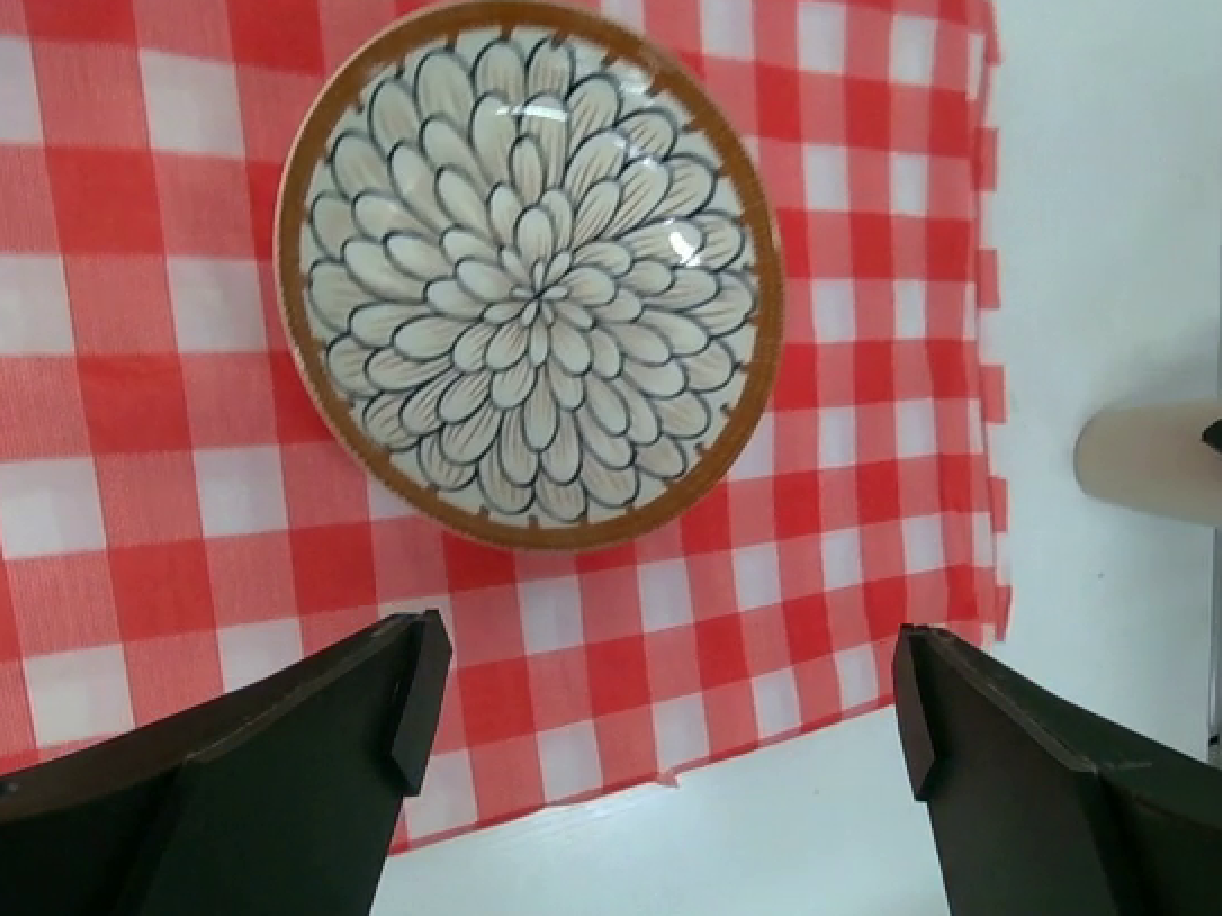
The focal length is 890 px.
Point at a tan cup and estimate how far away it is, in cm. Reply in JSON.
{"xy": [1142, 460], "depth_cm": 52.9}
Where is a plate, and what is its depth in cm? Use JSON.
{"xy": [527, 250], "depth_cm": 35.5}
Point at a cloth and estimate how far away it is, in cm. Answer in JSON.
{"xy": [183, 534], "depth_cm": 30.6}
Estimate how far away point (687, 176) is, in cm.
37.6
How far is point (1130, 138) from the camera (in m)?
0.565
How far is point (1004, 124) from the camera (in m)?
0.502
